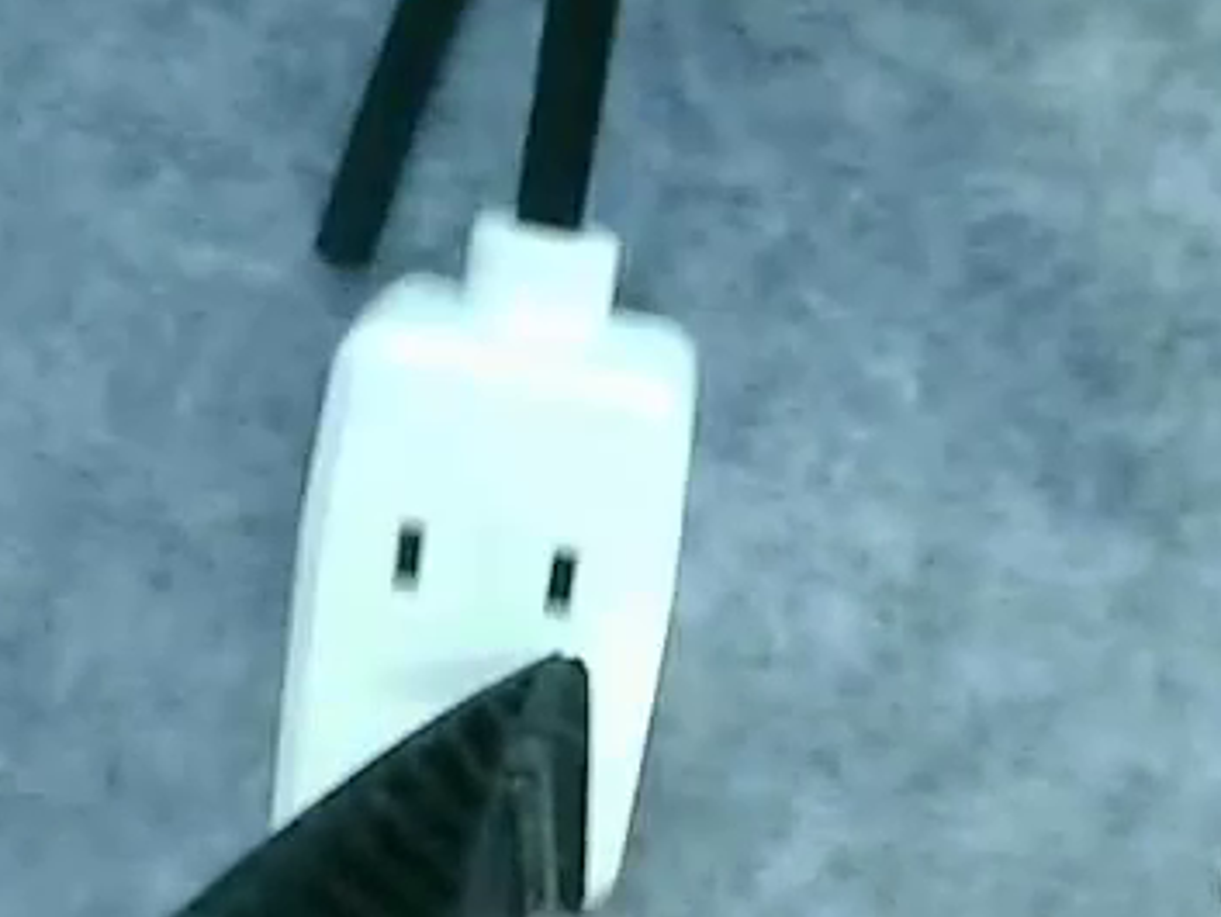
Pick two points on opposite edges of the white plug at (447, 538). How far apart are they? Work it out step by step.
True size: about 3.0 cm
Edge pixels: (305, 511), (675, 583)
Size in pixels = sqrt((675 - 305)^2 + (583 - 511)^2) = 377 px
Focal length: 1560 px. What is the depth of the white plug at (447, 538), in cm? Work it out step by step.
Depth = focal length * true size / size in pixels = 1560 * 3.0 / 377 = 12.4 cm
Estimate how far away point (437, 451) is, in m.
0.121
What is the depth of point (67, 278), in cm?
13.7
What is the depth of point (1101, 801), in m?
0.147
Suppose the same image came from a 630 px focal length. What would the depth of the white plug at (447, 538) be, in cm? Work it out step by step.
Depth = focal length * true size / size in pixels = 630 * 3.0 / 377 = 5.0 cm
